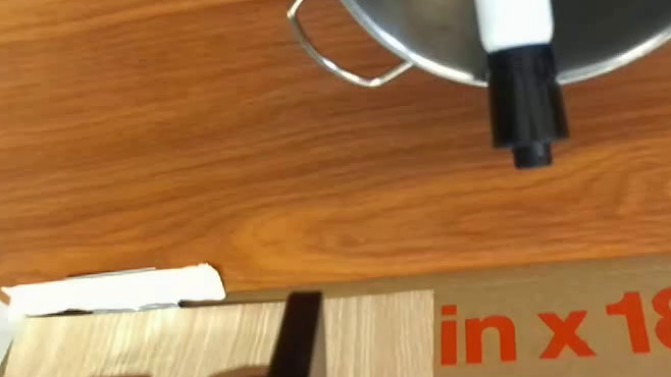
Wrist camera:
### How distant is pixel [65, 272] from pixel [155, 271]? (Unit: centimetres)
4.5

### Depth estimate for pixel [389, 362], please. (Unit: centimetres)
32.9

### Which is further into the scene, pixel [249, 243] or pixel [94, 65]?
pixel [249, 243]

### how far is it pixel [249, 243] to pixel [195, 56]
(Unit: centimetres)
9.8

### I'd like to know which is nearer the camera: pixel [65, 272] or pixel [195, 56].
pixel [195, 56]

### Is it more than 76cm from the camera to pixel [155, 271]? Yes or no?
No

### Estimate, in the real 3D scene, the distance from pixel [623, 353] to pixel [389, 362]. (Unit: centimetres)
10.1

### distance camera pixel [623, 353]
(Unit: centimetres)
29.6

